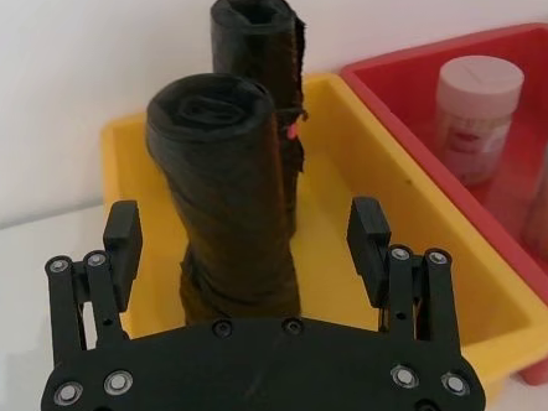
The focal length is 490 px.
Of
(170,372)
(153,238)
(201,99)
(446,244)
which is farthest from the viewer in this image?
(153,238)

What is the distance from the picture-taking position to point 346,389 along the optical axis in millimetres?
106

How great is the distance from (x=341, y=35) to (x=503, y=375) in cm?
25.2

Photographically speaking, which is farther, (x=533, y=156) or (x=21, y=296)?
(x=533, y=156)

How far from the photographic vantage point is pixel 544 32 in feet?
1.32

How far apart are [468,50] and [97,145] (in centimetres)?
30.0

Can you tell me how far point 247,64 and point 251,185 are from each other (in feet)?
0.29

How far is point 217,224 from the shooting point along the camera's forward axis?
0.634 feet

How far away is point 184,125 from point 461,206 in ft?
0.53

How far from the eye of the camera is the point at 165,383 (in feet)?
0.35

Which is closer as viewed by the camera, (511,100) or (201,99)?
(201,99)

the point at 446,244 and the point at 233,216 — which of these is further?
the point at 446,244

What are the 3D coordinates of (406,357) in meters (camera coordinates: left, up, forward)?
(-0.029, -0.034, 0.114)

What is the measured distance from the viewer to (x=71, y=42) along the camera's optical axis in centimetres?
28.6

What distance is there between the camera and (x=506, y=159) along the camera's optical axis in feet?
1.30

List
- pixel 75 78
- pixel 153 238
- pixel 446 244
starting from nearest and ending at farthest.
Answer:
pixel 446 244
pixel 75 78
pixel 153 238

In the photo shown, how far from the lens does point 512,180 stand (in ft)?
1.25

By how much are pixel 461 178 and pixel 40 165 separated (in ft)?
1.00

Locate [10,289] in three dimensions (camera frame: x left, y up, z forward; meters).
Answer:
(0.189, -0.060, 0.337)

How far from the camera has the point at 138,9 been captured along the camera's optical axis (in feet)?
0.95

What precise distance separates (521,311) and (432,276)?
92 mm

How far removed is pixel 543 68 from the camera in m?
0.41

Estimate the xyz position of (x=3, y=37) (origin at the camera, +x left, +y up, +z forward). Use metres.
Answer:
(0.160, 0.099, 0.268)
